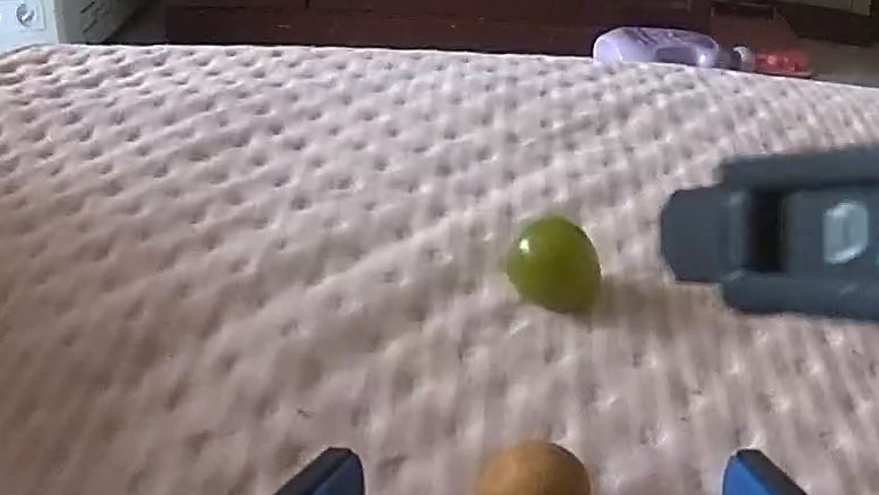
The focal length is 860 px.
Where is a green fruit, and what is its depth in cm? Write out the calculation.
Position in the image: (549, 265)
Edges: (511, 248), (601, 278)
Size in pixels = √((601 - 511)² + (278 - 248)²) = 95 px
Physical size ≈ 2.9 cm
Distance = focal length · physical size / size in pixels = 860 · 2.9 / 95 = 26.3 cm
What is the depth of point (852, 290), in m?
0.095
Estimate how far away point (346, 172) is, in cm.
31.8
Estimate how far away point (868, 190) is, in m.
0.093
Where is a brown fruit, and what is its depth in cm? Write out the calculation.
Position in the image: (531, 487)
Edges: (476, 493), (591, 493)
Size in pixels = 591 - 476 = 115 px
Physical size ≈ 2.5 cm
Distance = focal length · physical size / size in pixels = 860 · 2.5 / 115 = 18.7 cm
